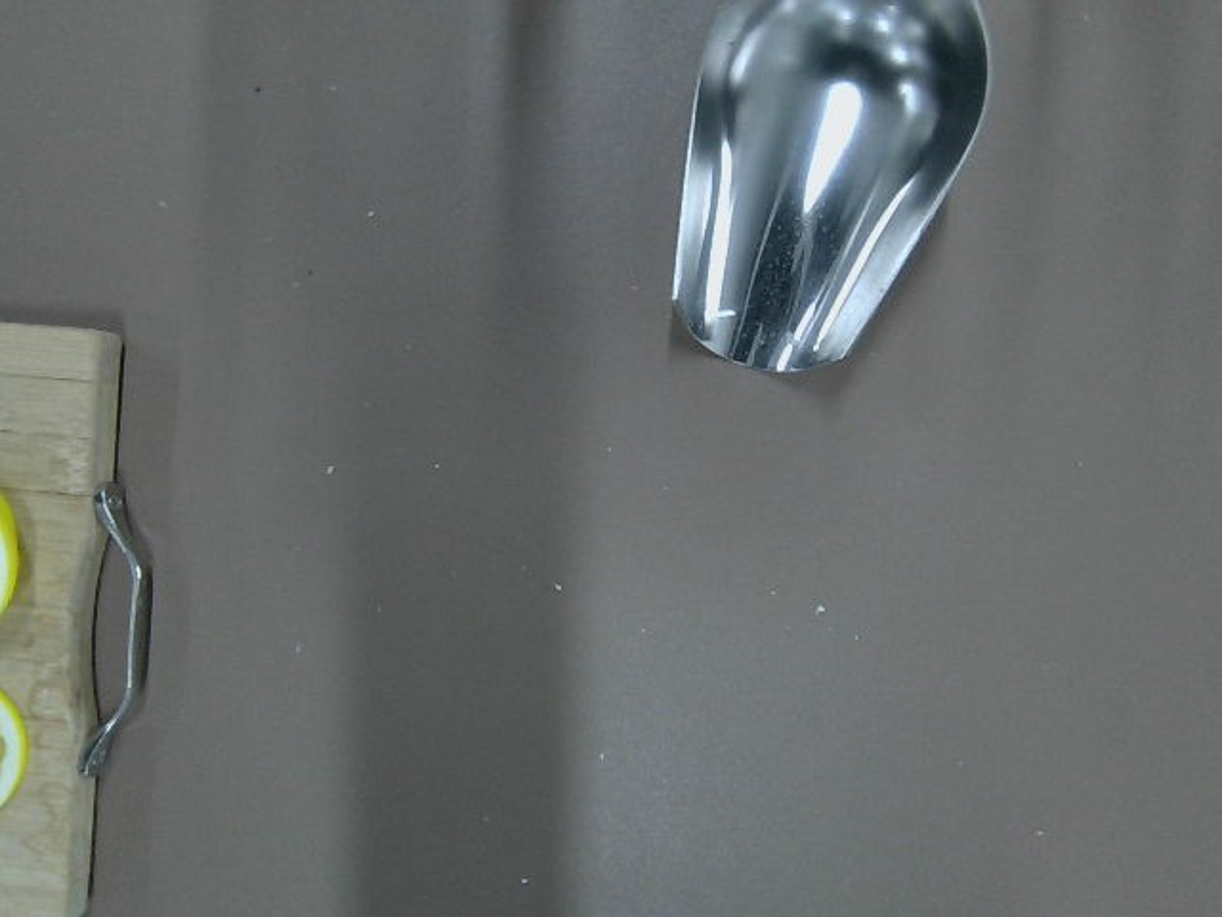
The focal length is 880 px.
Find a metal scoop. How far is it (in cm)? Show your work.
Position in the image: (831, 182)
Opposite edges: (687, 159), (945, 197)
Size in pixels = √((945 − 687)² + (197 − 159)²) = 261 px
True size ≈ 9.1 cm
Depth = focal length × true size ÷ size in pixels = 880 × 9.1 ÷ 261 = 30.7 cm
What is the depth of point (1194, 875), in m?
0.337
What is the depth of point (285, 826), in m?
0.360
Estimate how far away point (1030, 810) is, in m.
0.341
